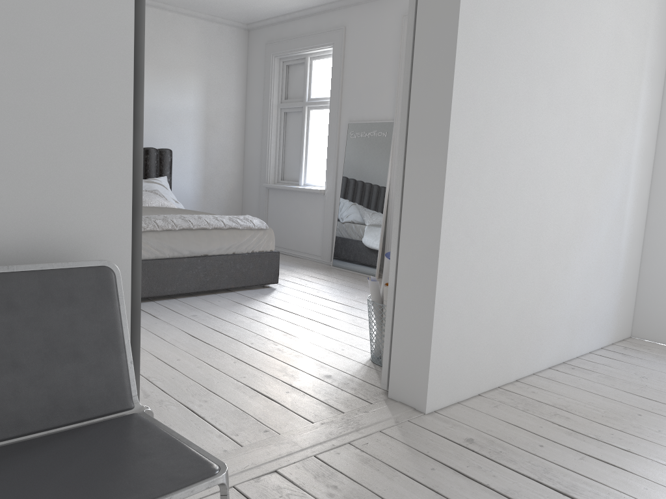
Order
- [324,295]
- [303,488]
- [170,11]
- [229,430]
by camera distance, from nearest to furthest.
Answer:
[303,488] < [229,430] < [324,295] < [170,11]

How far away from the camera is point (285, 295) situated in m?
4.73

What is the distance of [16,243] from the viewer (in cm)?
135

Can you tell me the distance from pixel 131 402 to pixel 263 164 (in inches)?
237

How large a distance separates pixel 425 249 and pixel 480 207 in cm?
34

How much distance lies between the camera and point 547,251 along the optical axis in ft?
10.1

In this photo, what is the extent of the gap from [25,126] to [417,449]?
5.66 feet

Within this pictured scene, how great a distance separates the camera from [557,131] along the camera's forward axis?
2974mm

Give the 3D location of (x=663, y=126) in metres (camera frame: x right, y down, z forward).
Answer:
(2.21, -0.81, 3.85)

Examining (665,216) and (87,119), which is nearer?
(87,119)

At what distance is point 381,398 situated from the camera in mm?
2689

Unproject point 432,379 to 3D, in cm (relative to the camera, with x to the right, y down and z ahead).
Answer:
(44, 58, 254)

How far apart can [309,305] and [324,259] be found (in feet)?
6.64

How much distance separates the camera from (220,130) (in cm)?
728

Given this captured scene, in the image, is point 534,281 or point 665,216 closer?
point 534,281

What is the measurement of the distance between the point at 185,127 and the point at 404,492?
19.3 feet

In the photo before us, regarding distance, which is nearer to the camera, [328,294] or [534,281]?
[534,281]

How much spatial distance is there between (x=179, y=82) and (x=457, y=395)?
17.9 feet

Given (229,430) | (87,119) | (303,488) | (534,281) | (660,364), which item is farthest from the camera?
(660,364)

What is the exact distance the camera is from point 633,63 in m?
3.47

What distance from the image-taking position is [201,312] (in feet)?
13.2

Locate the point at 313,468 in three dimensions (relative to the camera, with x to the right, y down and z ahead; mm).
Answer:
(-68, 777, 2029)

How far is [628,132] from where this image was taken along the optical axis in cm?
357
